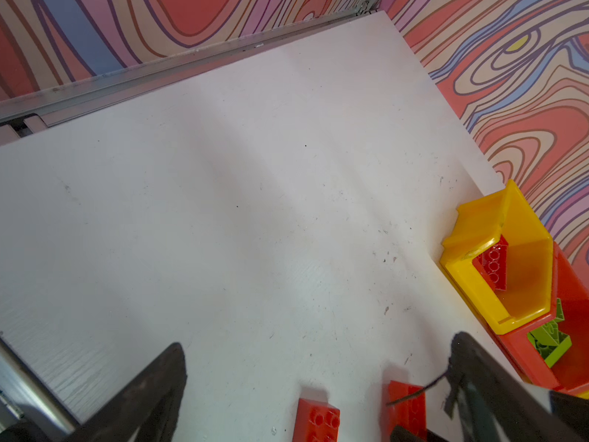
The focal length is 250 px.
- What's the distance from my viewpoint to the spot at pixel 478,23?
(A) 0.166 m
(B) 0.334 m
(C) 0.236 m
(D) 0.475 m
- D
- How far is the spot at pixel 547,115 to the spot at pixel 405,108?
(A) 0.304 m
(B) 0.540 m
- A
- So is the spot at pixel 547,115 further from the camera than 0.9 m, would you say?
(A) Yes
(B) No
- B
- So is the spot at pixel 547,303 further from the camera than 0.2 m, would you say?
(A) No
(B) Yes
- B
